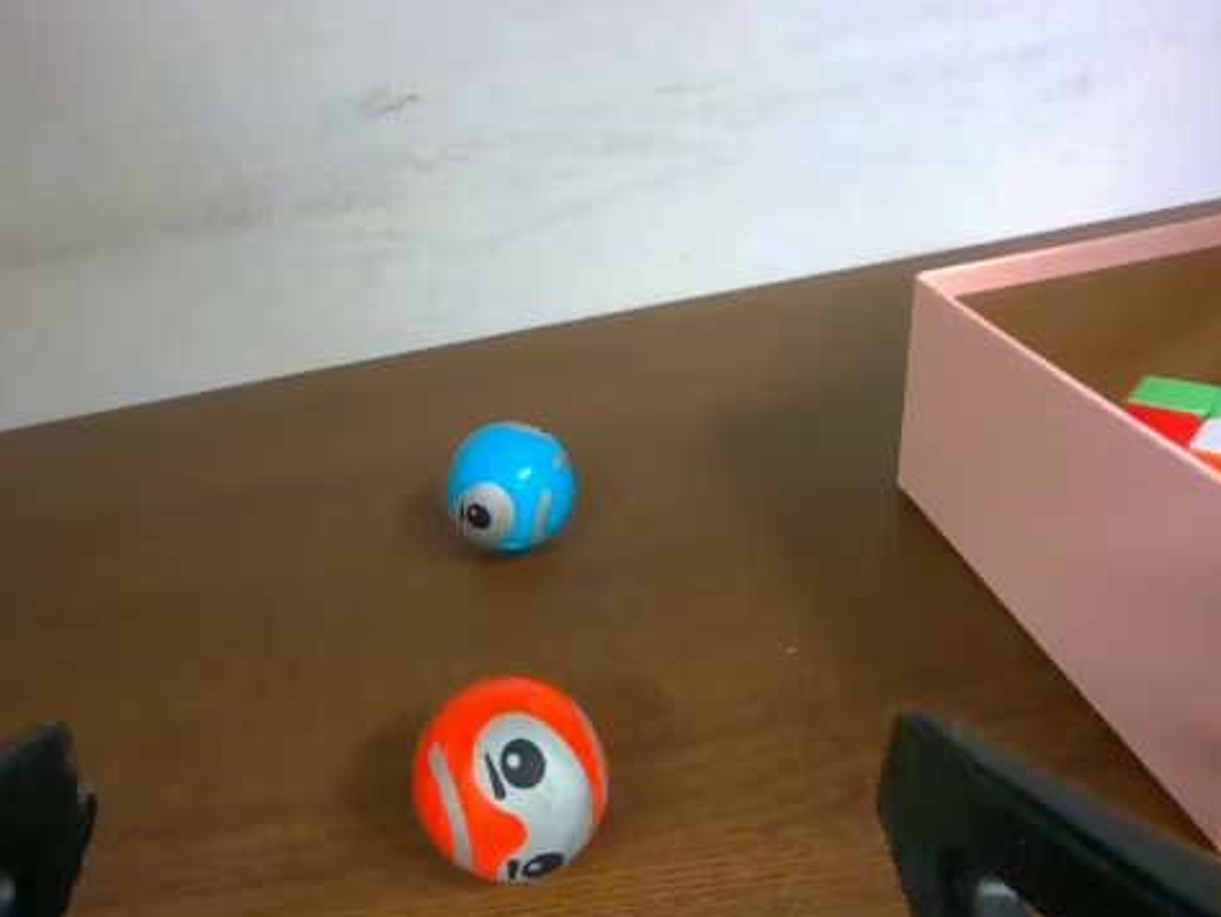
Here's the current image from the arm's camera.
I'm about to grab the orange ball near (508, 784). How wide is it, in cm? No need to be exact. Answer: 5 centimetres.
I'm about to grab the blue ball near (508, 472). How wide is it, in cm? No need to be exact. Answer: 6 centimetres.
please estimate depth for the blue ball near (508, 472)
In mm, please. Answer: 366 millimetres.
